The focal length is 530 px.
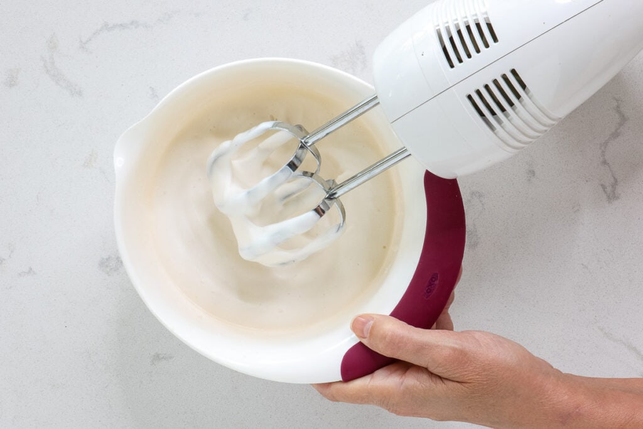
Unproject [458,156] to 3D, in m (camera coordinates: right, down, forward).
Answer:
(0.12, -0.05, 0.46)

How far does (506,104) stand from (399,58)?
95 mm

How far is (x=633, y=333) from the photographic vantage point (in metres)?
0.73

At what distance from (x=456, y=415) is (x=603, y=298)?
305 mm

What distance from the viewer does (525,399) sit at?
0.55 meters

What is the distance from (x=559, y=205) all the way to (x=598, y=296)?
0.44 ft

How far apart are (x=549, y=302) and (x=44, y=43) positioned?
0.76m

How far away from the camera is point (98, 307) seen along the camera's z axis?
2.30 feet

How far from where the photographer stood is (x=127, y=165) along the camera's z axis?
59 centimetres

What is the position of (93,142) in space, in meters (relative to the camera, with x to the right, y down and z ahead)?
(-0.30, -0.09, 0.70)

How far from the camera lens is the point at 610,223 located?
0.72 metres

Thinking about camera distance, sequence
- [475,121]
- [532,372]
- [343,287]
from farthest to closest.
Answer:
[343,287] > [532,372] > [475,121]

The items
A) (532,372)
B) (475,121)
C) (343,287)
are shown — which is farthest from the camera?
(343,287)

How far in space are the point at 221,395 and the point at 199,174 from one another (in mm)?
296

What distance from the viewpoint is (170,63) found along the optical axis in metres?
0.70

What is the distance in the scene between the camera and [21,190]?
0.70 metres

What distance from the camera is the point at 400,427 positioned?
2.39 feet

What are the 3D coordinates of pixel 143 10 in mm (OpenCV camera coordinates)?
(-235, -269, 700)

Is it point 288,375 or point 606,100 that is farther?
point 606,100

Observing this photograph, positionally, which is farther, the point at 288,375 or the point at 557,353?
the point at 557,353

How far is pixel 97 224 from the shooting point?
70 cm

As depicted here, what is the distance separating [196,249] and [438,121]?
37cm

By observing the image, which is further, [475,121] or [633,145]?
[633,145]
